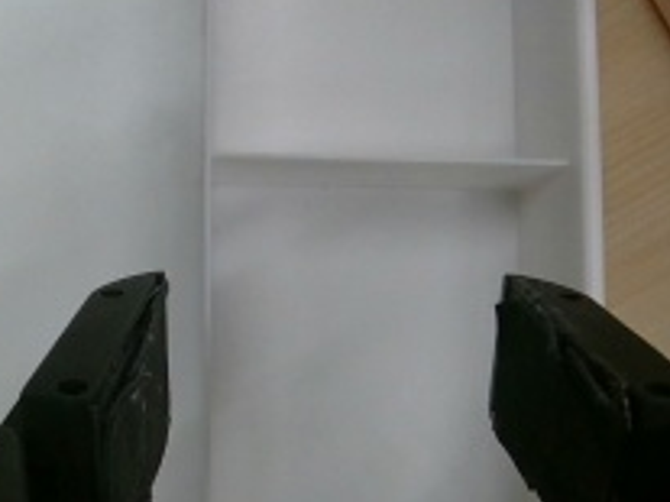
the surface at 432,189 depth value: 6.8 in
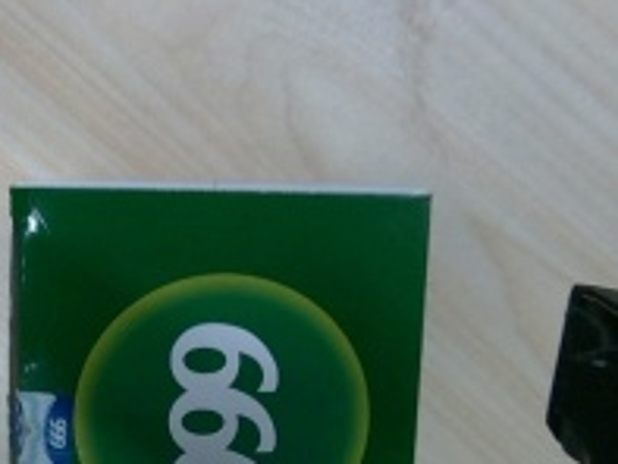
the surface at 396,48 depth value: 8.2 in
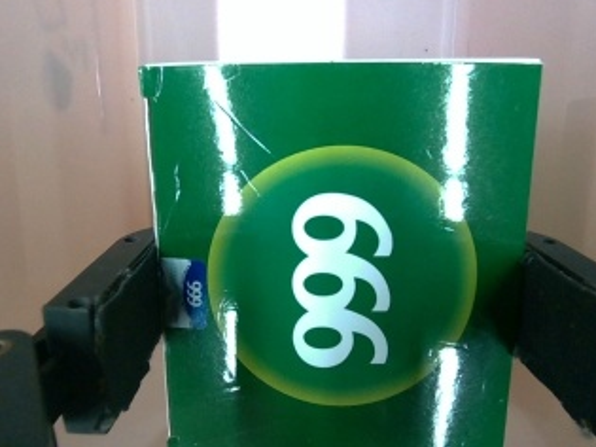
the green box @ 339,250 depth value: 3.1 in
